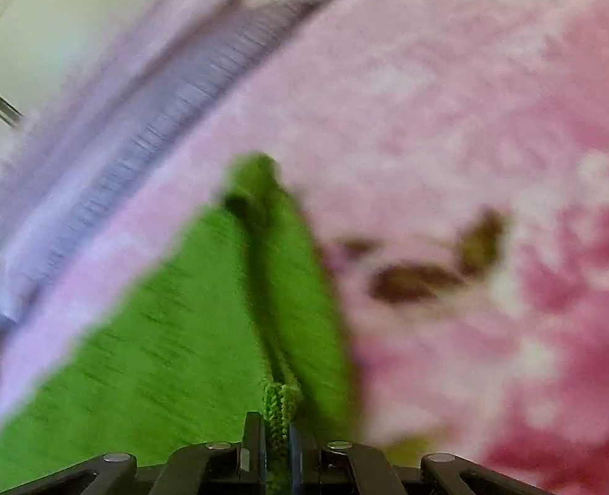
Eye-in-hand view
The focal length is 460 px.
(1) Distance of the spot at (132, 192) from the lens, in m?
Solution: Maybe 0.774 metres.
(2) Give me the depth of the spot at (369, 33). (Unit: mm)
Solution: Approximately 511 millimetres.
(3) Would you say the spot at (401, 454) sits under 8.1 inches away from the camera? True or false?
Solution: true
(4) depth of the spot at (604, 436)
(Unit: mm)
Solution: 110 millimetres.
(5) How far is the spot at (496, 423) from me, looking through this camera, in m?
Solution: 0.135 metres.
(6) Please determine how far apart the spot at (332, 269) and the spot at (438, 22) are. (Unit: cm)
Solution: Best guess: 30.7 centimetres.
